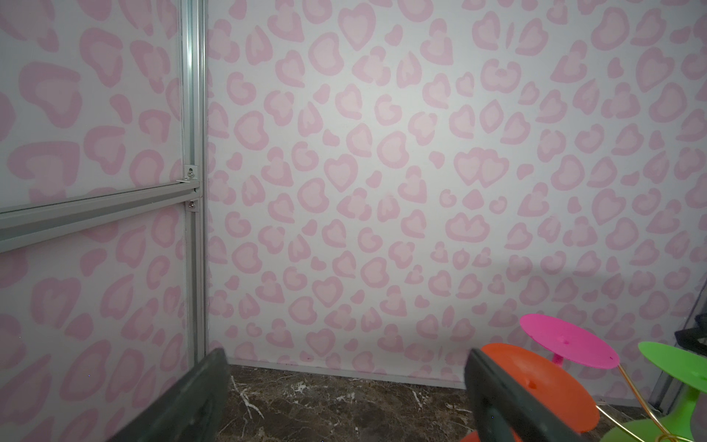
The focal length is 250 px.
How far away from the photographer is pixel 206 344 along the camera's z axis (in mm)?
611

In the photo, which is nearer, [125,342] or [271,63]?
[125,342]

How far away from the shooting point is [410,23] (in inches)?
19.02

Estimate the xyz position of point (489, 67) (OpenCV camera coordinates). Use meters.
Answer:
(0.296, -0.291, 0.502)

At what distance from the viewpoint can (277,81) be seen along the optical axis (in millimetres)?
497

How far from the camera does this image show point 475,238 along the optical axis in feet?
1.879

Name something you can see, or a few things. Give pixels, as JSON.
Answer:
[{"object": "orange glass", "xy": [535, 378]}]

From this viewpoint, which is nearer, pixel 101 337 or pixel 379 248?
pixel 101 337

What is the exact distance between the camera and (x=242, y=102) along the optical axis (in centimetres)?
50.2

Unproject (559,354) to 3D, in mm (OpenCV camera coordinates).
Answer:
(200, 116, 229)

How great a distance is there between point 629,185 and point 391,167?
52.9 centimetres

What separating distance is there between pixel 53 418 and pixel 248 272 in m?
0.328

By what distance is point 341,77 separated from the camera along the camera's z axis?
0.500 meters

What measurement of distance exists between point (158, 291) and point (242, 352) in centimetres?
26.3

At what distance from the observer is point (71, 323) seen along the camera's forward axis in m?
0.318

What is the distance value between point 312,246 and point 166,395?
50.1 centimetres

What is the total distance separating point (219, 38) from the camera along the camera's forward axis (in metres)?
0.475

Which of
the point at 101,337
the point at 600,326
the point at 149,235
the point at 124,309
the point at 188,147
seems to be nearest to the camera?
the point at 101,337
